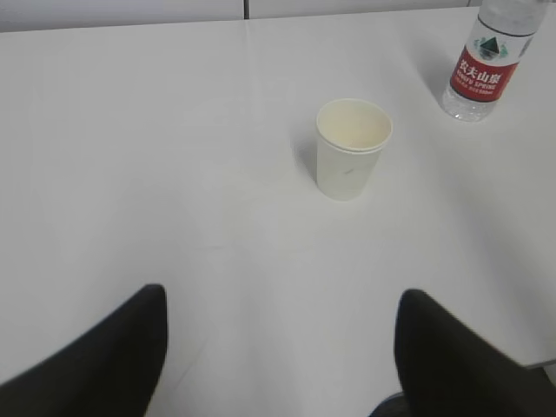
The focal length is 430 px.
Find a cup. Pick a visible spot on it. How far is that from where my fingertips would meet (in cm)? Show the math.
Where the fingertips would meet: pixel (286, 306), depth ≈ 12.0 cm
Cup: pixel (354, 128), depth ≈ 42.5 cm
Ahead = object depth - fingertip depth = 42.5 - 12.0 = 30.5 cm
Right of the fingertips ≈ 7.3 cm
Down from the fingertips ≈ -9.8 cm
Total distance = sqrt(ahead^2 + right^2 + down^2) = sqrt(30.5^2 + 7.3^2 + (-9.8)^2) = 32.9 cm
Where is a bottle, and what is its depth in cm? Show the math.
Location: (506, 25)
Edges: (467, 43), (516, 64)
Size in the image = sqrt((516 - 467)^2 + (64 - 43)^2) = 53 px
True size ≈ 5.6 cm
Depth = focal length * true size / size in the image = 430 * 5.6 / 53 = 45.4 cm
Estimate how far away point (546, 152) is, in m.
0.50
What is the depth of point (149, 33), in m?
0.63
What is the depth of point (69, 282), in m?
0.37
